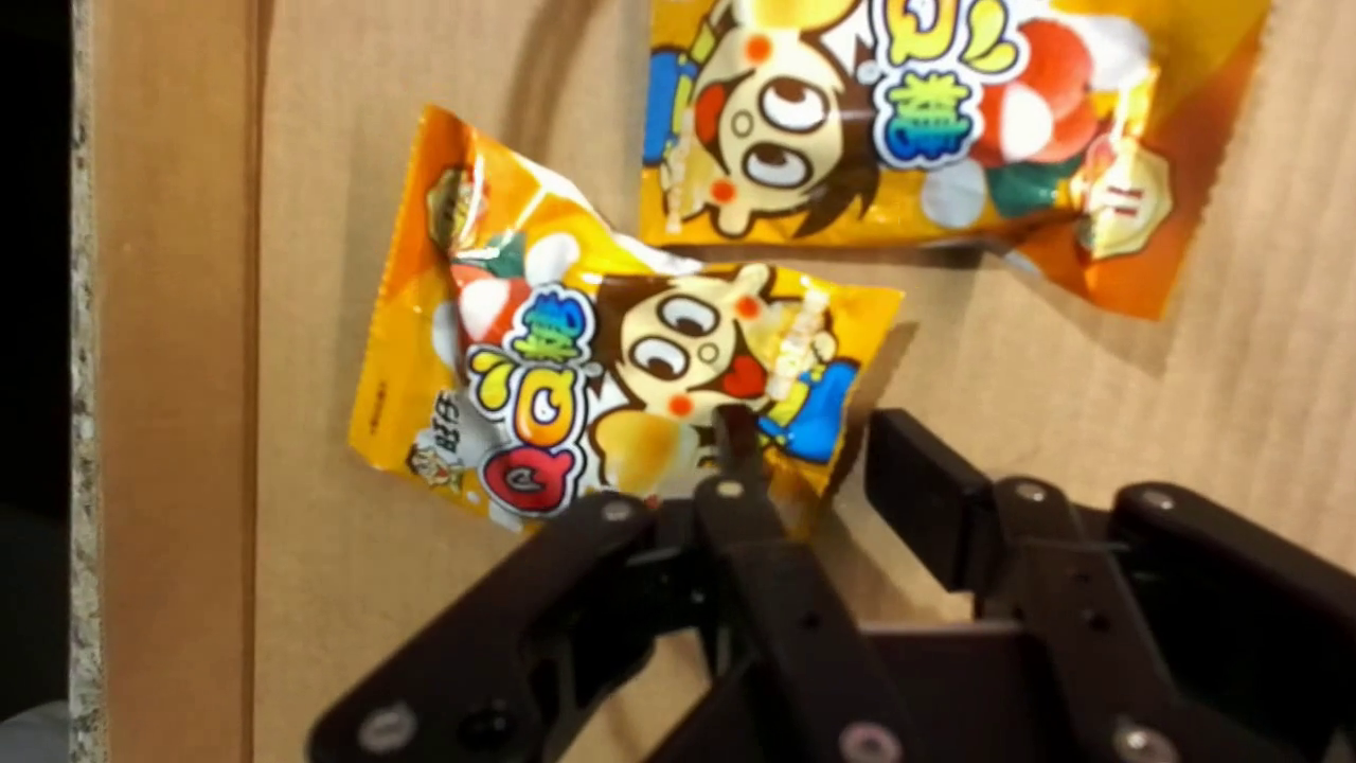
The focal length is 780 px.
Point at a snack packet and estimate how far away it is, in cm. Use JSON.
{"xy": [567, 342], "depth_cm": 17.2}
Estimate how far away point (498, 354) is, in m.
0.175
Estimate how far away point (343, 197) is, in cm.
20.1
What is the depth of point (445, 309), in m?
0.177
